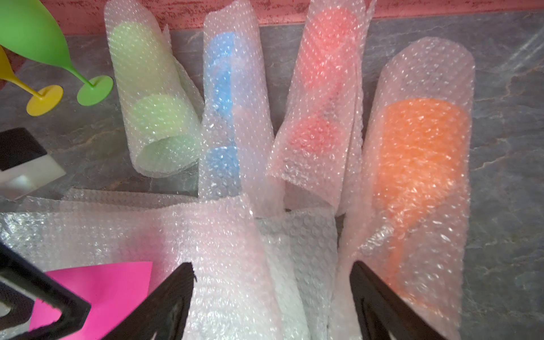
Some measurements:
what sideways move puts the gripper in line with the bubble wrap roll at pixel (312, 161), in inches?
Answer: 1.5 inches right
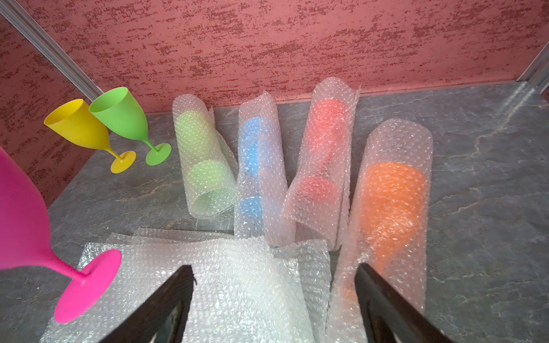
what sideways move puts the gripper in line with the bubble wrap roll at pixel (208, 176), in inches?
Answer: 4.4 inches left
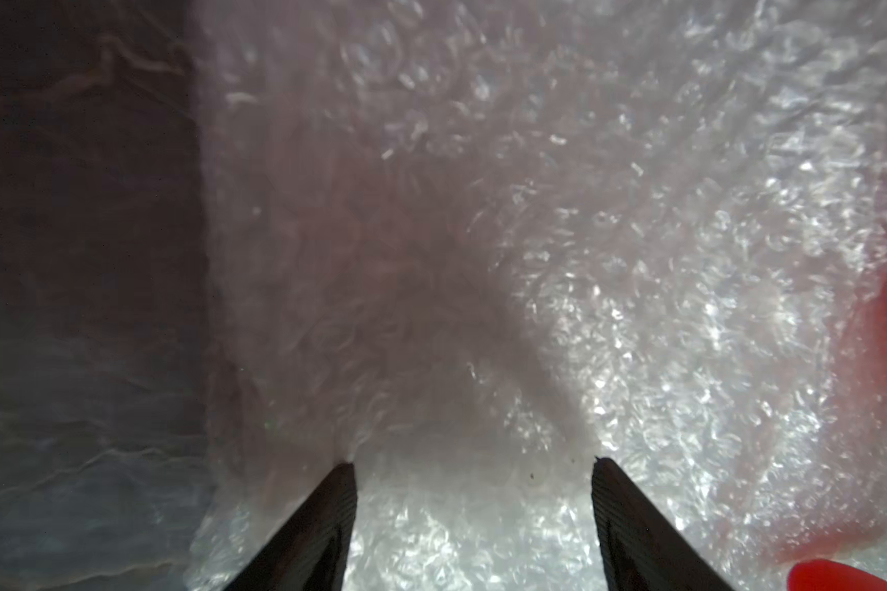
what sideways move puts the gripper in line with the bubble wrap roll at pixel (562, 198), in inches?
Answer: 0.9 inches right
